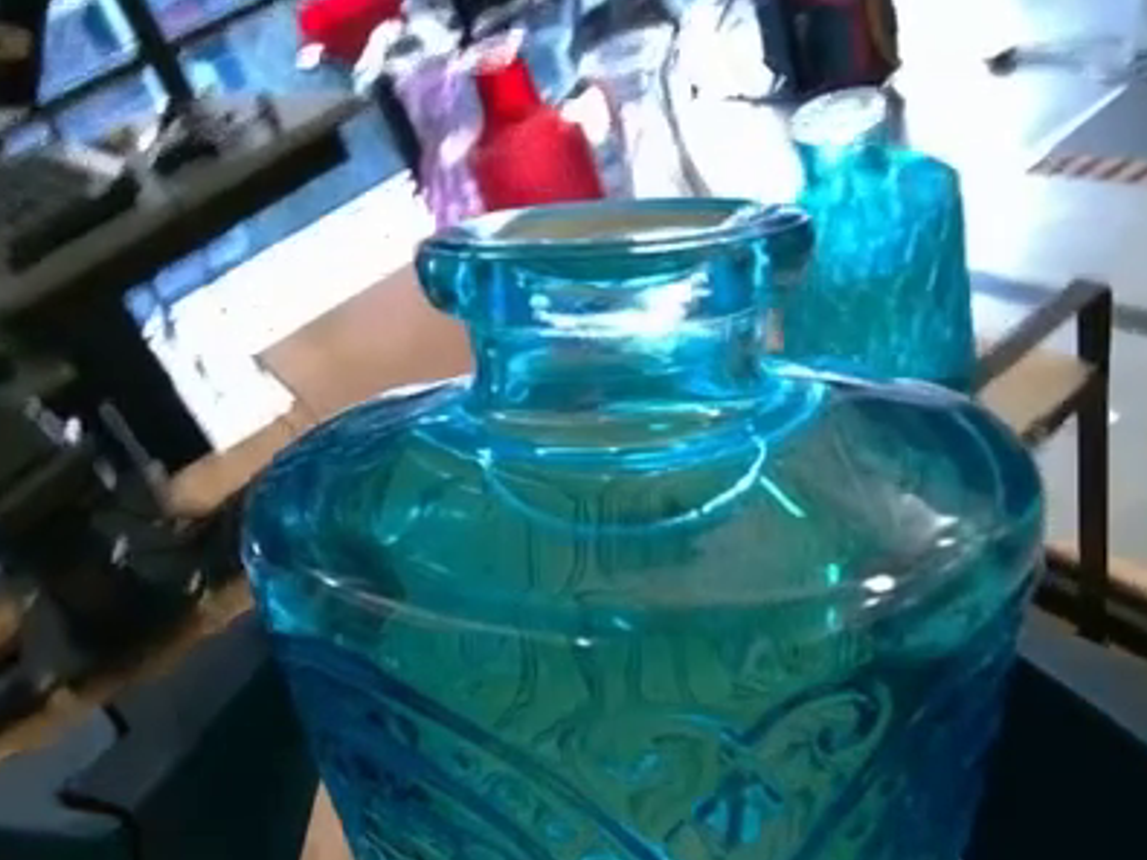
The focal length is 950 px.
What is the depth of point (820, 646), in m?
0.061
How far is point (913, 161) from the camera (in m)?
0.288
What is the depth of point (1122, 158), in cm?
227.4
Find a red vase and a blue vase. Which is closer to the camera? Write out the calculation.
Red vase: pixel (535, 158), depth ≈ 42.7 cm
Blue vase: pixel (643, 559), depth ≈ 6.4 cm
Compare the depths: 6.4 < 42.7
Closer: blue vase
